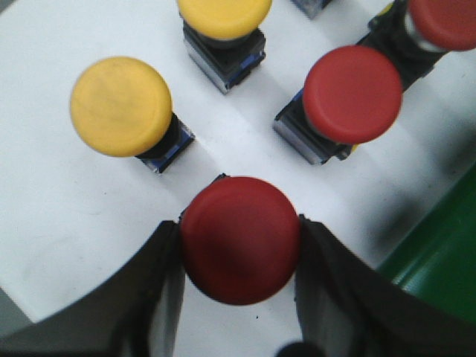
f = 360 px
How wide is the yellow button at pixel 121,100, for grasping purposes?
a: 20 millimeters
b: 10 millimeters
c: 37 millimeters

c

the red cap at pixel 352,85 how wide
a: 55 millimeters
b: 37 millimeters
c: 83 millimeters
d: 25 millimeters

b

Depth reading at the red cap at pixel 352,85?
a: 616 millimeters
b: 294 millimeters
c: 140 millimeters

c

